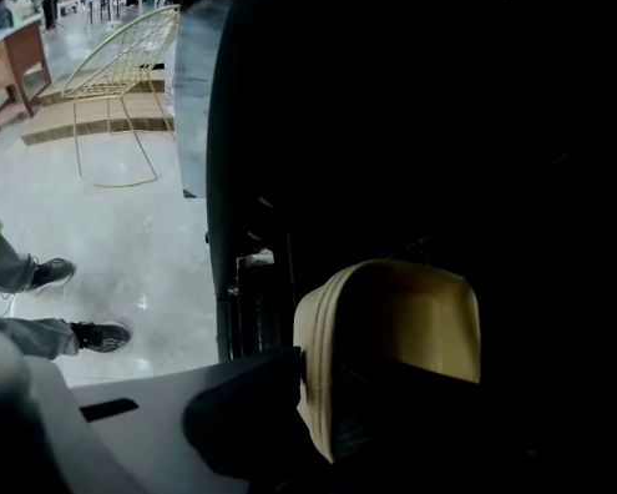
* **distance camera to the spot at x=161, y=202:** 75.2 centimeters
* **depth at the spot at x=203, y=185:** 77.0 centimeters
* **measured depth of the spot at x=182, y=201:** 80.0 centimeters
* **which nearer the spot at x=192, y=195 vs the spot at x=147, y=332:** the spot at x=147, y=332
